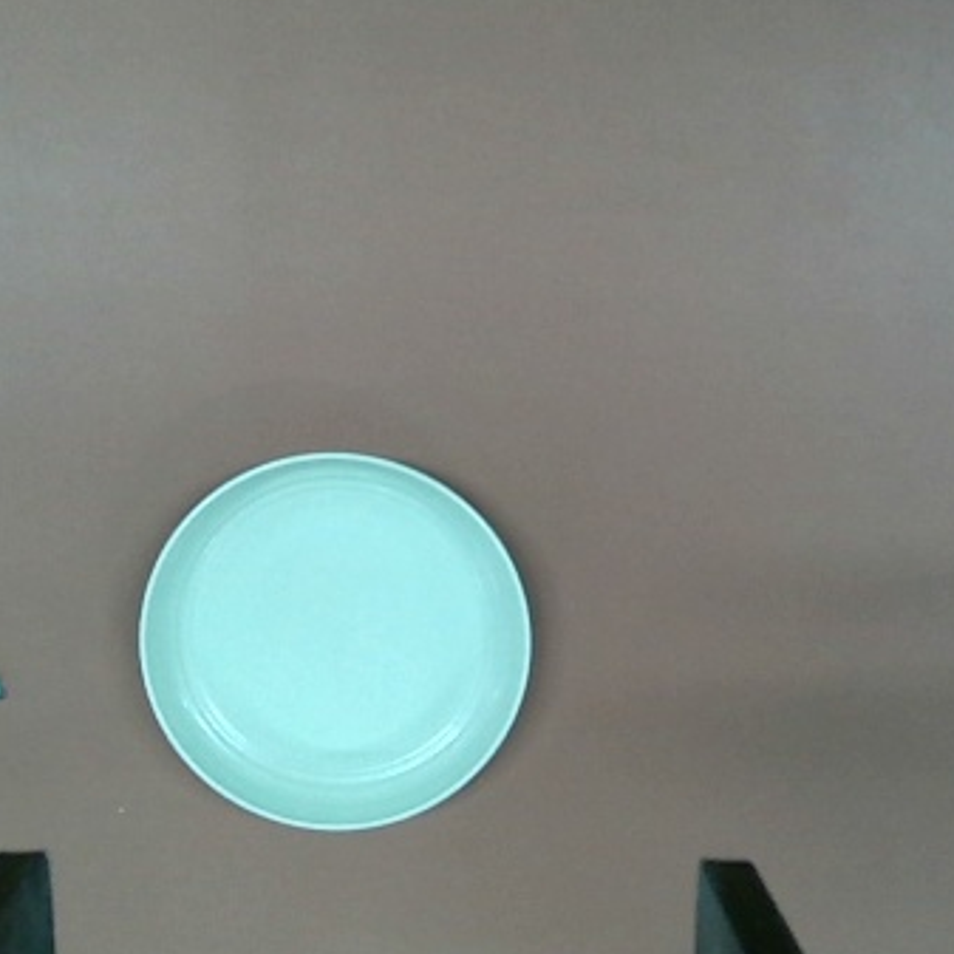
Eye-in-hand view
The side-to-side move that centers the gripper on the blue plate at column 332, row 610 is 0.050 metres left.
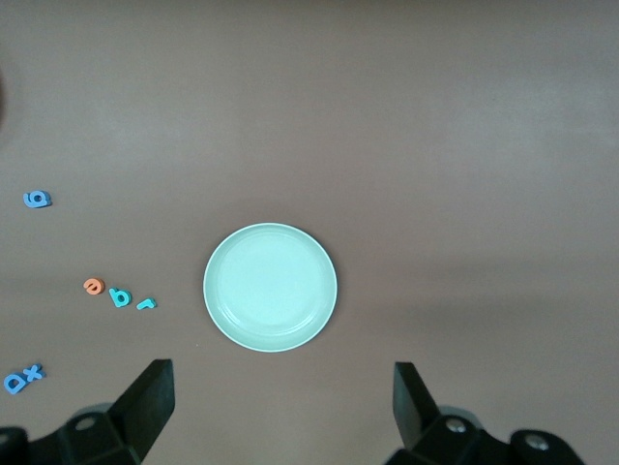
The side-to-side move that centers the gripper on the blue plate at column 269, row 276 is 0.050 metres left.
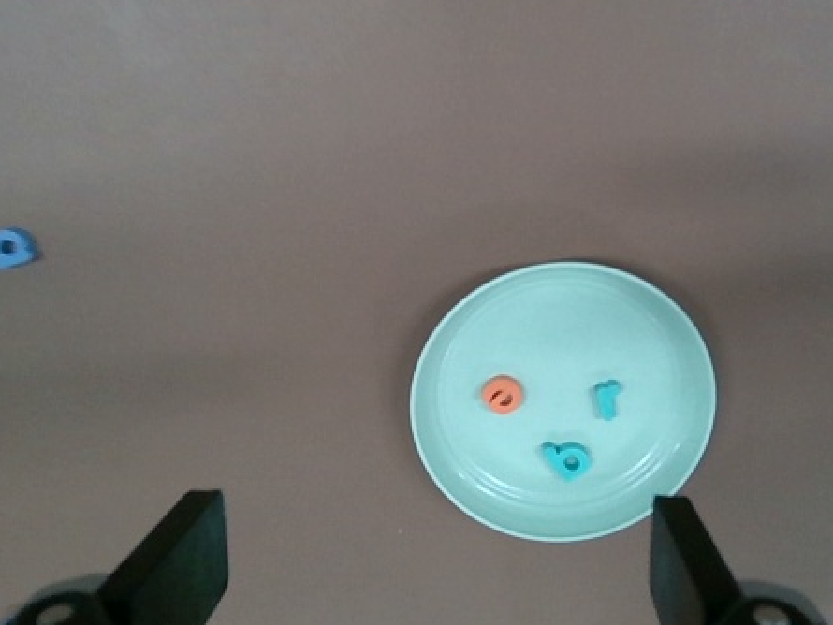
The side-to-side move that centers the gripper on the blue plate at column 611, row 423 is 0.094 metres right.
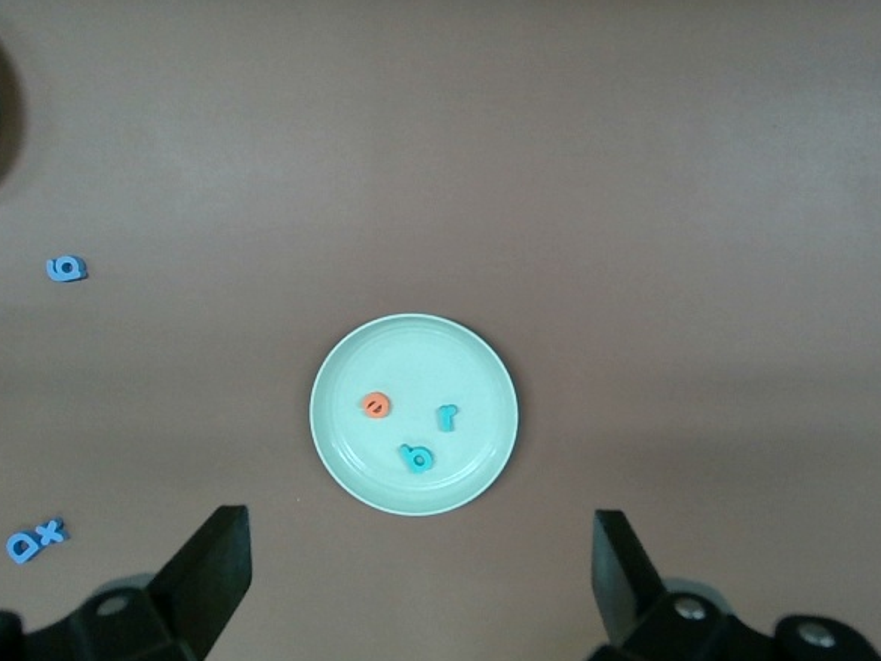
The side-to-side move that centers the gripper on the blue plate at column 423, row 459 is 0.027 metres left.
